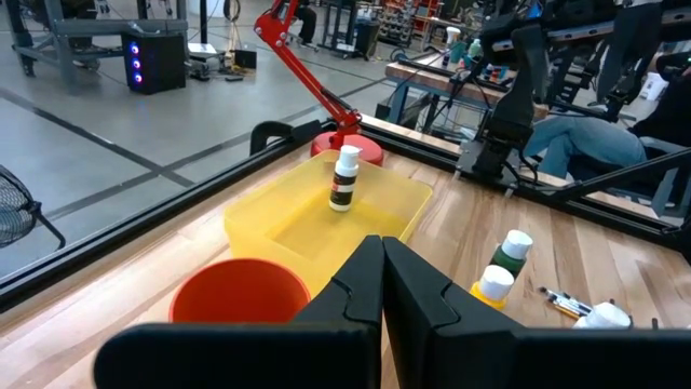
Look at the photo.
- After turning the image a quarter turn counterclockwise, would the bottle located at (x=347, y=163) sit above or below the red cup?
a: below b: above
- b
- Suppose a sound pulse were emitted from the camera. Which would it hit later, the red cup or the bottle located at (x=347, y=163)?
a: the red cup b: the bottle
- b
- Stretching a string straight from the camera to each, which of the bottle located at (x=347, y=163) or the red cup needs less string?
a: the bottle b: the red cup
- b
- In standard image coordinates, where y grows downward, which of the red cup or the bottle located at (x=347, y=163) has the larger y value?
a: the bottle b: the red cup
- b
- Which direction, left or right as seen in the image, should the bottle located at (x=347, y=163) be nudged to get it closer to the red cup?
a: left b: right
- a
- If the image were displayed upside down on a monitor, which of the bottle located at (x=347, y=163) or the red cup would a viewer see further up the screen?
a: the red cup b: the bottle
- a
